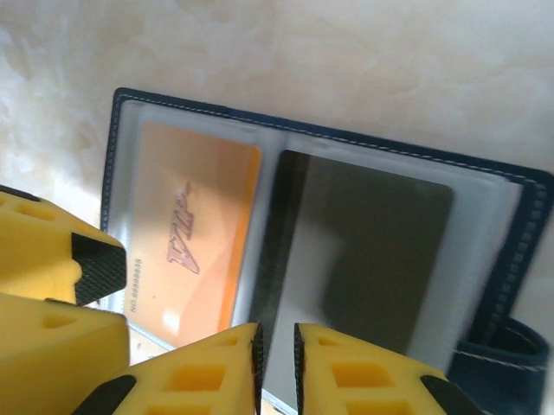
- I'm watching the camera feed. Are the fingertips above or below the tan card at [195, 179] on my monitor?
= below
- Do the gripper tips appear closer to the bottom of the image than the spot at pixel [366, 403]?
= no
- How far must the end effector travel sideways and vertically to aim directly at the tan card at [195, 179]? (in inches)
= left 1.2, up 1.2
